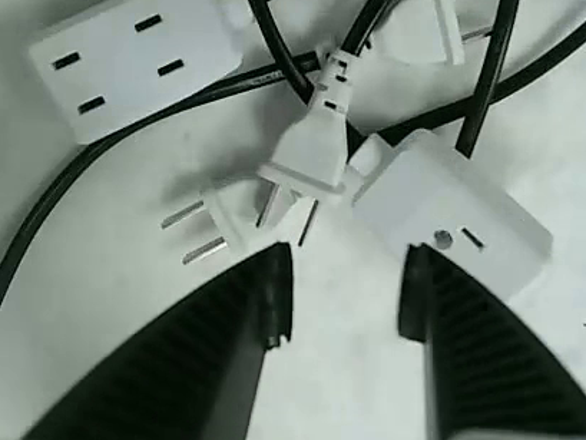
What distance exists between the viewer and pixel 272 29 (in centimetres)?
16.5

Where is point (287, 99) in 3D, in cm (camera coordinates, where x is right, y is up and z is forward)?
(-0.2, 3.5, 18.8)

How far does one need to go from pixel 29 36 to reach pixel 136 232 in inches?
2.54

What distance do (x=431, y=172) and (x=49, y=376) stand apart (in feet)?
0.468

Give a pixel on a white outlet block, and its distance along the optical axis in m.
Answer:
(450, 205), 0.163 m

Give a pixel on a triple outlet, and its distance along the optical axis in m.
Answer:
(133,50), 0.161 m

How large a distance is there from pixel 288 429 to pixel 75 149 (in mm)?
118

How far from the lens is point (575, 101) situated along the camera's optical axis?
0.189 m

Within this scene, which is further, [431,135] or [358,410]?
[358,410]

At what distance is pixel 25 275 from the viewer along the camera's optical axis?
0.676ft

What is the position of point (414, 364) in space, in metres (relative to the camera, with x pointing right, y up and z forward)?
(0.041, -0.048, 0.221)

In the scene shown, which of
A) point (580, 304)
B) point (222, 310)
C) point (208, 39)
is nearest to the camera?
point (222, 310)

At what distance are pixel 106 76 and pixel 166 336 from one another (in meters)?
0.086

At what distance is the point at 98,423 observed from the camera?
0.086m

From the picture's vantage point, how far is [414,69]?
0.185 meters

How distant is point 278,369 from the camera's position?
8.74 inches

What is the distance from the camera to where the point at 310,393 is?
0.225 m

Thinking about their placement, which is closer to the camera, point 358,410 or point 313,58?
point 313,58

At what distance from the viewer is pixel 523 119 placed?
0.191 m

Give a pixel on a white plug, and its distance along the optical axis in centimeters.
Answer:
[307,156], 17.3 centimeters
